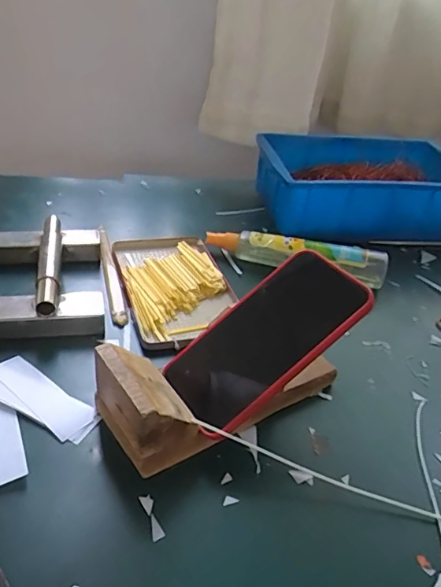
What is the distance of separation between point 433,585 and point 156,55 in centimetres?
98.8

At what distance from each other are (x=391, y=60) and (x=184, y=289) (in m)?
0.76

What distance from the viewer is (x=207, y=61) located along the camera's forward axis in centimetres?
95.8

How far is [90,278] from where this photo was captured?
59.1 centimetres

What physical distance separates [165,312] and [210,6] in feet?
2.14

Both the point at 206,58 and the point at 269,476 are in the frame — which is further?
the point at 206,58

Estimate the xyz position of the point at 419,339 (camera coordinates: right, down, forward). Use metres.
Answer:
(0.203, 0.049, 0.547)

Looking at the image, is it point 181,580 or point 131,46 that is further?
point 131,46

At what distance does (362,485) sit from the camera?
15.02 inches

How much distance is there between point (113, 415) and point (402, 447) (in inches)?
9.32

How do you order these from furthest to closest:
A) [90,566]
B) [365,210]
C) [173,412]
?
[365,210] → [173,412] → [90,566]

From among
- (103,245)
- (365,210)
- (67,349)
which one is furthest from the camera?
(365,210)

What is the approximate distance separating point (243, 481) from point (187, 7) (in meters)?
0.88

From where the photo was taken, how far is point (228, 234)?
0.63m

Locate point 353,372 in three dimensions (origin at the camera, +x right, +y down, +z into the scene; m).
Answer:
(0.125, 0.077, 0.494)

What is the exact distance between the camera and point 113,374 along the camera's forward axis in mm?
356

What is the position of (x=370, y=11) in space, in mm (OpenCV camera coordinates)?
(263, -505, 962)

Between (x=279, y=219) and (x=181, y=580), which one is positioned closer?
(x=181, y=580)

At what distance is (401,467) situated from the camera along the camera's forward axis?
1.329 ft

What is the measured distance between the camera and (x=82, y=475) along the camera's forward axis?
358mm

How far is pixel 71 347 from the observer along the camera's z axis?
478 mm

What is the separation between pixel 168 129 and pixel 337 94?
0.34 meters

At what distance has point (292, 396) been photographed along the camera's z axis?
438mm
